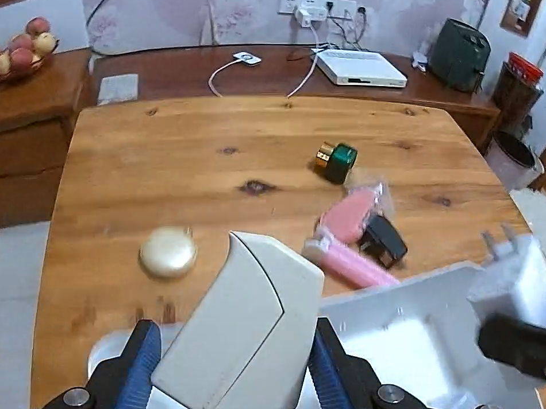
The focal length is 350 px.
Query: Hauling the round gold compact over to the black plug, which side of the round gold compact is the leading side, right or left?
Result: Right
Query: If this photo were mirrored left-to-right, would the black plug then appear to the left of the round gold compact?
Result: Yes
